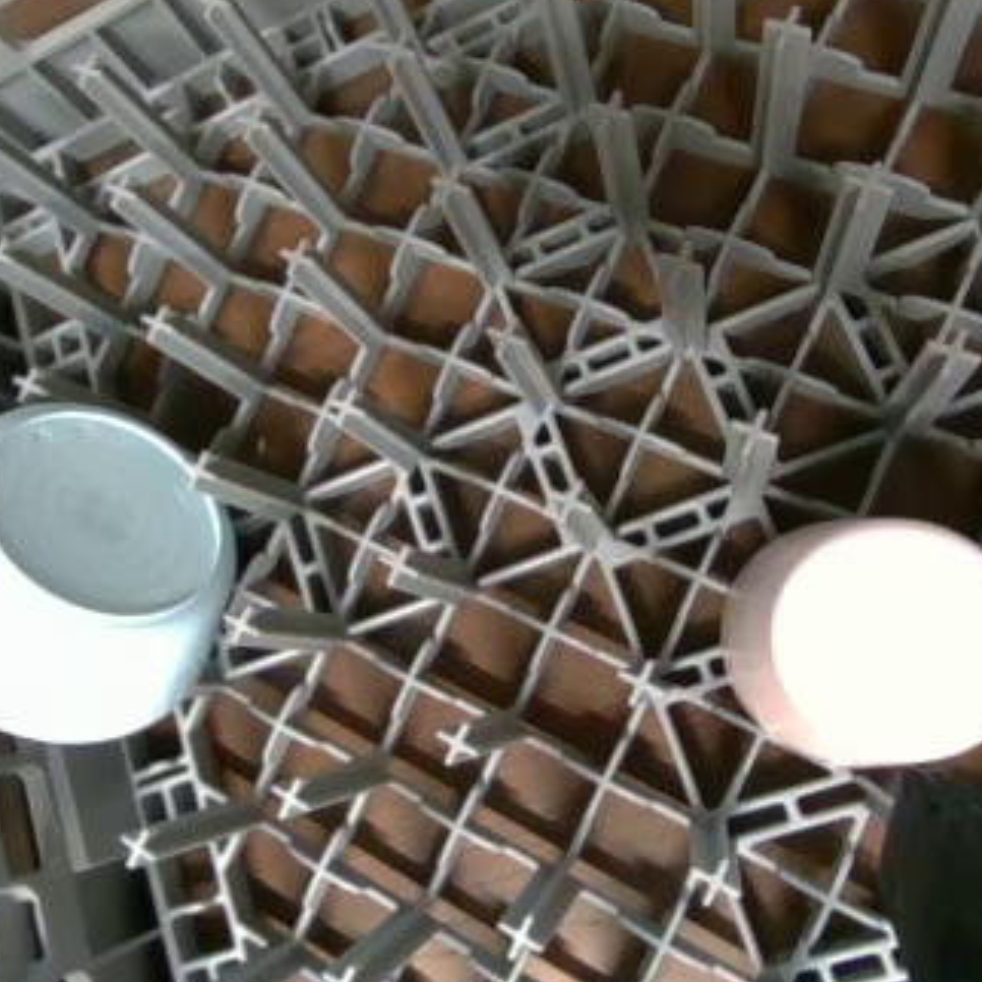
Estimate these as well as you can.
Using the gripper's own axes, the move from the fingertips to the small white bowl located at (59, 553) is 0.100 m to the left, 0.069 m down and 0.194 m forward.
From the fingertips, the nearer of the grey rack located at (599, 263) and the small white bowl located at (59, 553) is the small white bowl.
